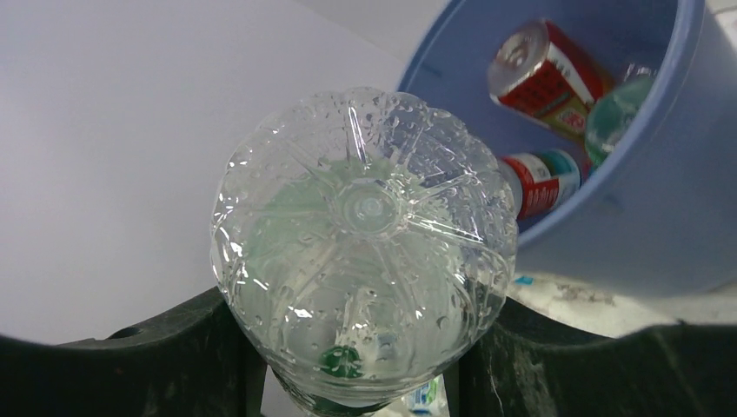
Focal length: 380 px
**Question:** What's the depth to point (33, 234)? Round it.
**Answer:** ~64 cm

**Question:** What's the depth to point (339, 177)? Round it.
**Answer:** ~9 cm

**Question:** What's the depth to point (319, 150)? Round it.
**Answer:** ~10 cm

**Question:** What's the depth to point (541, 192)? Round it.
**Answer:** ~34 cm

**Question:** What's the depth to point (102, 142)? Round it.
**Answer:** ~67 cm

